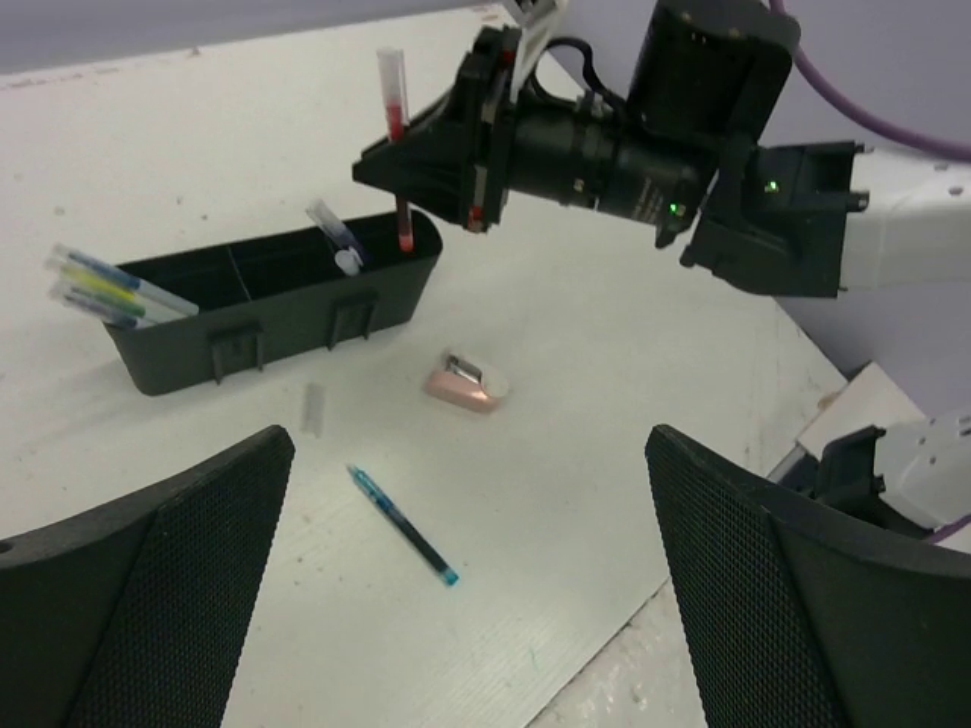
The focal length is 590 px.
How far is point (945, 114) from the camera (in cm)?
56.9
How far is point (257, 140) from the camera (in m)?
0.580
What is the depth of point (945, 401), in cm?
67.4
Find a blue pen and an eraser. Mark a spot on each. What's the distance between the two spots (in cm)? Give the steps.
Blue pen: at (402, 525), depth ≈ 44.8 cm
Eraser: at (466, 384), depth ≈ 50.3 cm
Offset in the image plane ≈ 11.5 cm
Depth offset = 50.3 - 44.8 = 5.5 cm
Straight-line distance = sqrt(offset in the image plane^2 + depth offset^2) = sqrt(11.5^2 + 5.5^2) = 12.7 cm
